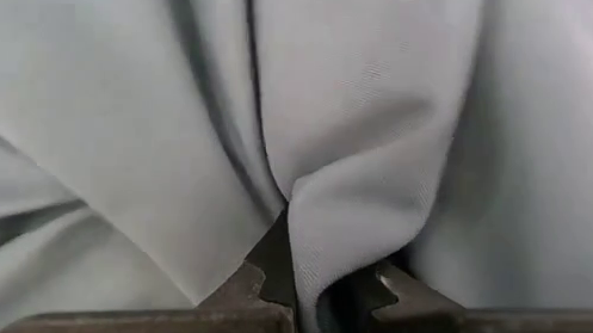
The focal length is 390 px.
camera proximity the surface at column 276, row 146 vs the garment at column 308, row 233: the garment at column 308, row 233
